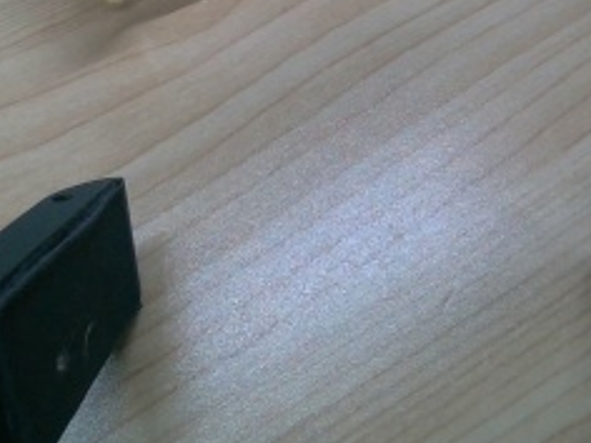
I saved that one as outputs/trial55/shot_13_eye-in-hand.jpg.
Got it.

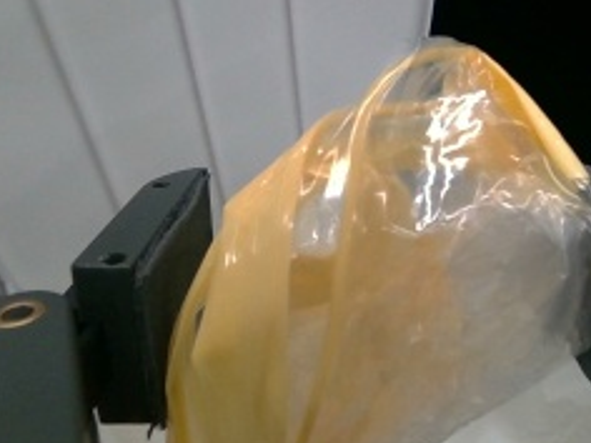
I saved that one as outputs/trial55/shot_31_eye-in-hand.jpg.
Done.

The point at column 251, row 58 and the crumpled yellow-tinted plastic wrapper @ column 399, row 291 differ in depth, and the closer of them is the crumpled yellow-tinted plastic wrapper @ column 399, row 291.
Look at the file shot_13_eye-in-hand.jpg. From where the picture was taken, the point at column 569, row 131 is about 107 mm away.
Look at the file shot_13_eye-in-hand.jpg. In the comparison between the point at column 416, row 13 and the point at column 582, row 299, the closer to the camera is the point at column 582, row 299.
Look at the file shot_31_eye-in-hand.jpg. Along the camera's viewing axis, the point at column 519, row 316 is 84 mm out.
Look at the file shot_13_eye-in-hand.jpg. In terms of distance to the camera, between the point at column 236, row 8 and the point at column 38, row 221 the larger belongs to the point at column 236, row 8.
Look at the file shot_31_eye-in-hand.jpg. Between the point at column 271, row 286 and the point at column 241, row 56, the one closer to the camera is the point at column 271, row 286.
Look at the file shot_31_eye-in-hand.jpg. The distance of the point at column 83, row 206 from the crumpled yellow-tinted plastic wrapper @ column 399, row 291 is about 112 mm.
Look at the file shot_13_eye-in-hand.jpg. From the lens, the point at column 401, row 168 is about 106 mm away.
